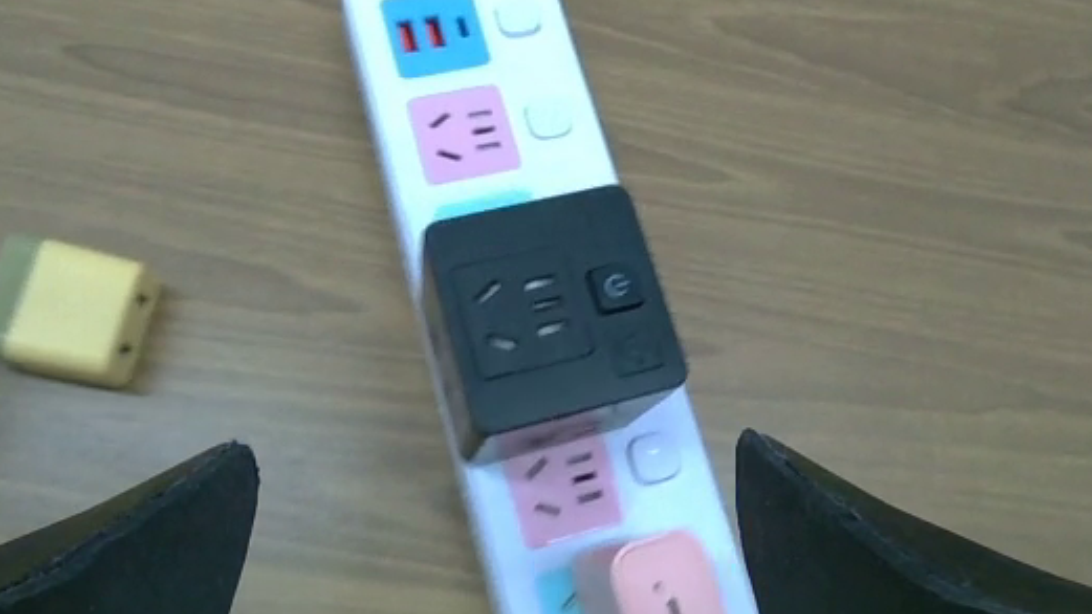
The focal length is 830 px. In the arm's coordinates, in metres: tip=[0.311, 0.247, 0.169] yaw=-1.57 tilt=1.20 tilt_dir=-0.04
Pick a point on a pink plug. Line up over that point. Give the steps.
Pink plug: pixel (650, 596)
Spot straight below the gripper: (461, 538)
Gap right in the image ≈ 0.046 m
Gap up in the image ≈ -0.022 m
Image right, in the arm's axes = (cos(yaw), sin(yaw)) = (cos(-1.57), sin(-1.57)) = (0.001, -1.000)
Image up, in the arm's axes = (-sin(yaw), cos(yaw)) = (1.000, 0.001)
Move = gap right × image right + gap up × image up = 0.046 × (0.001, -1.000) + (-0.022) × (1.000, 0.001) = (-0.022, -0.046) m
New position = tip + move = (0.311, 0.247) + (-0.022, -0.046) = (0.289, 0.201) m
Distance to move = √((-0.022)² + (-0.046)²) = 0.051 m
Lined up before the move (within 0.02 m)? 0.051 ≥ 0.02, so no
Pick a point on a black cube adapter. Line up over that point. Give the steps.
Black cube adapter: pixel (552, 334)
Spot straight below the gripper: (461, 538)
Gap right in the image ≈ 0.019 m
Gap up in the image ≈ 0.042 m
Image right, in the arm's axes = (cos(yaw), sin(yaw)) = (cos(-1.57), sin(-1.57)) = (0.001, -1.000)
Image up, in the arm's axes = (-sin(yaw), cos(yaw)) = (1.000, 0.001)
Move = gap right × image right + gap up × image up = 0.019 × (0.001, -1.000) + 0.042 × (1.000, 0.001) = (0.042, -0.019) m
New position = tip + move = (0.311, 0.247) + (0.042, -0.019) = (0.353, 0.228) m
Distance to move = √(0.042² + (-0.019)²) = 0.046 m
Lined up before the move (within 0.02 m)? 0.046 ≥ 0.02, so no
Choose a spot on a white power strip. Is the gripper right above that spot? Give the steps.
White power strip: pixel (460, 40)
Spot straight below the gripper: (461, 538)
Gap right in the image ≈ -0.005 m
Gap up in the image ≈ 0.171 m
Image right, in the arm's axes = (cos(yaw), sin(yaw)) = (cos(-1.57), sin(-1.57)) = (0.001, -1.000)
Image up, in the arm's axes = (-sin(yaw), cos(yaw)) = (1.000, 0.001)
Move = gap right × image right + gap up × image up = -0.005 × (0.001, -1.000) + 0.171 × (1.000, 0.001) = (0.171, 0.005) m
New position = tip + move = (0.311, 0.247) + (0.171, 0.005) = (0.482, 0.252) m
Distance to move = √(0.171² + 0.005²) = 0.171 m
Lined up (within 0.02 m)? 0.171 ≥ 0.02, so no
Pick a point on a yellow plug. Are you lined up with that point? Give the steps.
Yellow plug: pixel (63, 313)
Spot straight below the gripper: (461, 538)
Gap right in the image ≈ -0.128 m
Gap up in the image ≈ 0.065 m
Image right, in the arm's axes = (cos(yaw), sin(yaw)) = (cos(-1.57), sin(-1.57)) = (0.001, -1.000)
Image up, in the arm's axes = (-sin(yaw), cos(yaw)) = (1.000, 0.001)
Move = gap right × image right + gap up × image up = -0.128 × (0.001, -1.000) + 0.065 × (1.000, 0.001) = (0.065, 0.128) m
New position = tip + move = (0.311, 0.247) + (0.065, 0.128) = (0.376, 0.375) m
Distance to move = √(0.065² + 0.128²) = 0.144 m
Lined up (within 0.02 m)? 0.144 ≥ 0.02, so no
